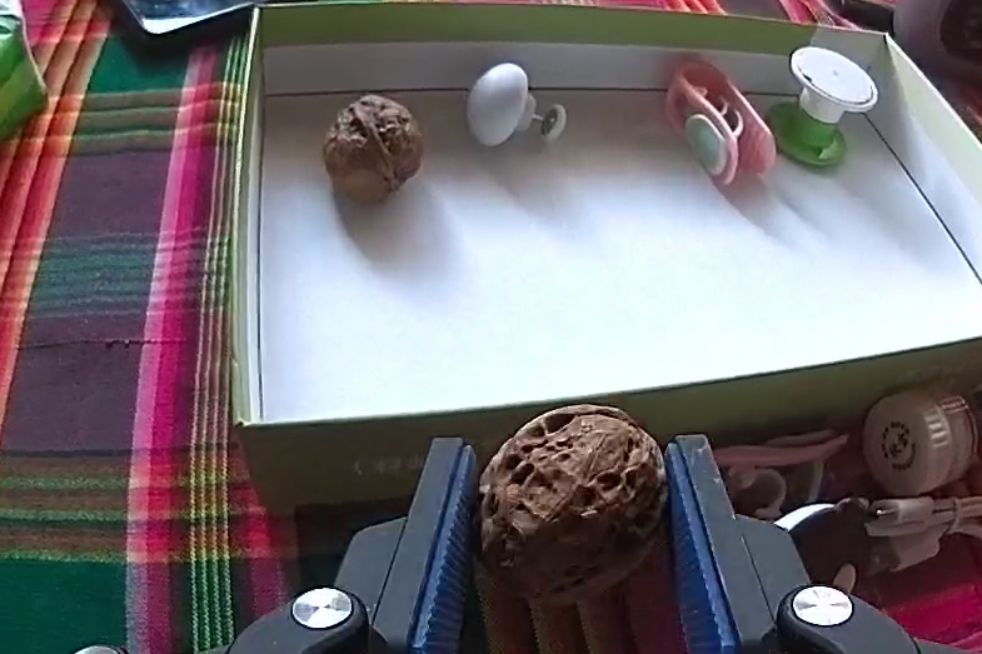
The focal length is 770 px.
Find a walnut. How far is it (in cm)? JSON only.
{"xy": [571, 499], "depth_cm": 10.1}
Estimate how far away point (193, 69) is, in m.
0.240
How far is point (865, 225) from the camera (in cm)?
25.3
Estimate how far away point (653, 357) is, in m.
0.199
